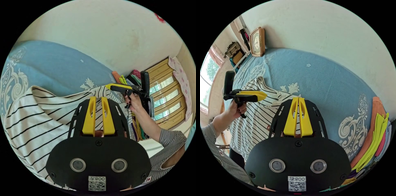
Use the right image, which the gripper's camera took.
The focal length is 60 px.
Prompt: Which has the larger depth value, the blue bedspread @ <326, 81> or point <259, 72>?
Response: Point <259, 72>.

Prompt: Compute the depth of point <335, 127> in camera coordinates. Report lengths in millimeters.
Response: Its depth is about 192 millimeters.

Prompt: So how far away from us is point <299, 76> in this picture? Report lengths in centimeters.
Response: Roughly 27.8 centimeters.

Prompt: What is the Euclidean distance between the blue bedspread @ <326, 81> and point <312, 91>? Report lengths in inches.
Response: About 3.6 inches, straight-line.

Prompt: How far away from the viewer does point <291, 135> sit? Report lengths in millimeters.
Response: 58 millimeters or so.

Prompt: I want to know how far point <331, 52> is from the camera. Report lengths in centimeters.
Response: 25.8 centimeters, roughly.

